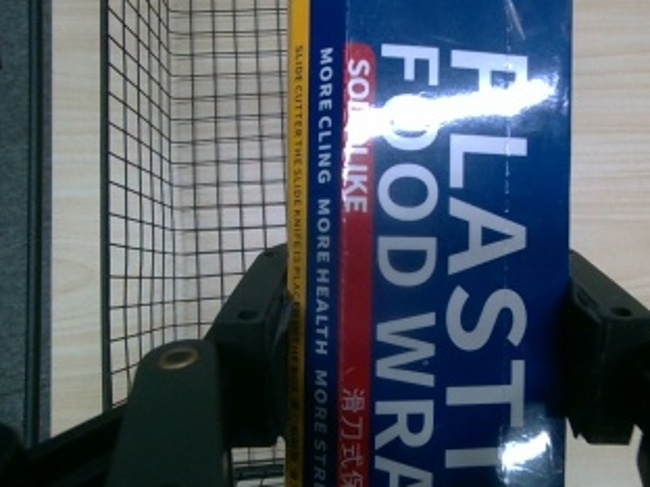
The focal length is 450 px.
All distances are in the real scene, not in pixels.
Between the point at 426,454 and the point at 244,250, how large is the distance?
0.201 m

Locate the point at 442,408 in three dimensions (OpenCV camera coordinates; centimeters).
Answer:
(2.0, 2.8, 7.5)

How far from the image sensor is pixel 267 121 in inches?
10.55

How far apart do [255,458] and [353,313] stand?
0.213 meters

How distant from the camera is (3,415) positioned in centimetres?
91.9

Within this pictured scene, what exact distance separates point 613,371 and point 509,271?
0.88 inches

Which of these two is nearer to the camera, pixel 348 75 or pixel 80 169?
pixel 348 75

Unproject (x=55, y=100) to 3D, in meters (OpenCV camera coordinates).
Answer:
(-0.154, -0.082, 0.276)

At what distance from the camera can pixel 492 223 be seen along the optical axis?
0.249 feet

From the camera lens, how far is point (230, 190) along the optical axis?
265mm

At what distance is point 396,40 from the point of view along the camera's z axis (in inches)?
2.97

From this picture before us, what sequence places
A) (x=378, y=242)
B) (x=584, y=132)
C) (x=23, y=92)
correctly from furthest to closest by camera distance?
(x=23, y=92) → (x=584, y=132) → (x=378, y=242)

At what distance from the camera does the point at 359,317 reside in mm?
75

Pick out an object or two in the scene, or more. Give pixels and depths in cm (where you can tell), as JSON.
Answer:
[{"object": "basket mesh", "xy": [201, 152]}, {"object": "box", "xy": [451, 204], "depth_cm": 7.6}]

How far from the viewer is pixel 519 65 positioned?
0.076 m

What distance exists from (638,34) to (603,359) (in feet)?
0.961

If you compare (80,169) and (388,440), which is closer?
(388,440)

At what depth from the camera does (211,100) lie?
0.270 meters
